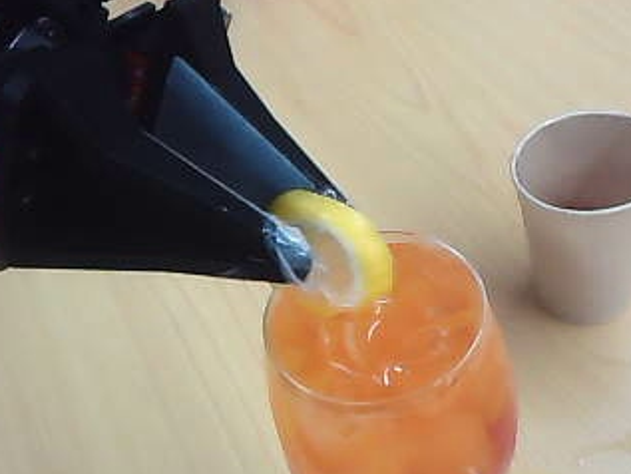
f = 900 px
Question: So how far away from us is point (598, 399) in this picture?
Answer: Its depth is about 45.1 cm.

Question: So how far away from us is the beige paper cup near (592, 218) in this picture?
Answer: Its depth is about 41.5 cm.

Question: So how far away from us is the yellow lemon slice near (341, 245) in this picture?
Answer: Its depth is about 26.4 cm.

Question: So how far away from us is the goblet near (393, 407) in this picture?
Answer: Its depth is about 23.5 cm.

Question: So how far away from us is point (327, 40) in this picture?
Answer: Its depth is about 72.9 cm.

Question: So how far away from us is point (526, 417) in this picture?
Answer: Its depth is about 45.1 cm.

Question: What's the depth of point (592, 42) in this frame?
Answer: Close to 66.2 cm.

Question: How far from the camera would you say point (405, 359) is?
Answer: Close to 24.5 cm.

